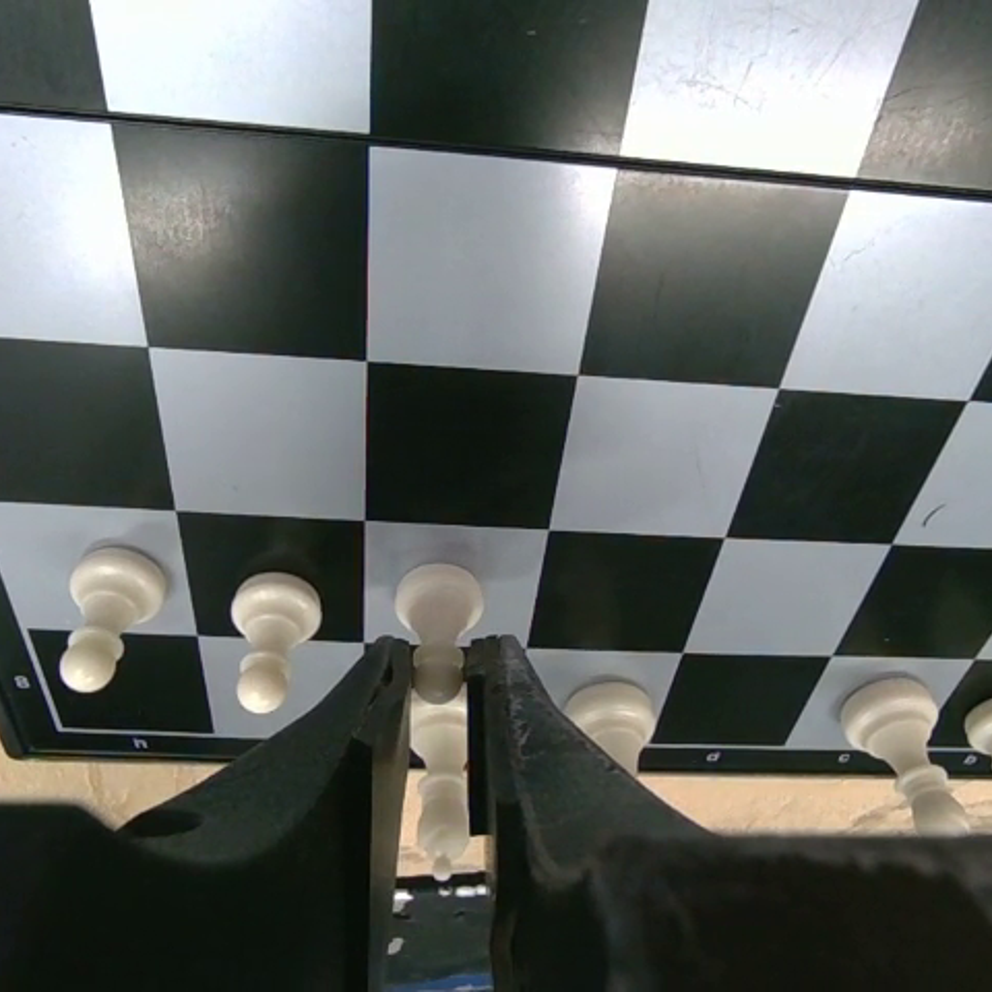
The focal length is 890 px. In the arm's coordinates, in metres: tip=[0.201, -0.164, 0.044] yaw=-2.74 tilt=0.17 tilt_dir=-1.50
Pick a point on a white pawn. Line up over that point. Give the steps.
White pawn: pixel (441, 604)
Where the gripper would land: (451, 609)
Error right in the image ≈ -0.002 m
Error up in the image ≈ 0.001 m
Image right, in the arm's axes = (cos(yaw), sin(yaw)) = (cos(-2.74), sin(-2.74)) = (-0.920, -0.391)
Image up, in the arm's axes = (-sin(yaw), cos(yaw)) = (0.391, -0.920)
Move = error right × image right + error up × image up = -0.002 × (-0.920, -0.391) + 0.001 × (0.391, -0.920) = (0.002, 0.000) m
Target = tip + move = (0.201, -0.164) + (0.002, 0.000) = (0.203, -0.164) m
Distance to move = √(0.002² + 0.000²) = 0.002 m
Already lined up (within 0.02 m)? 0.002 < 0.02, so yes
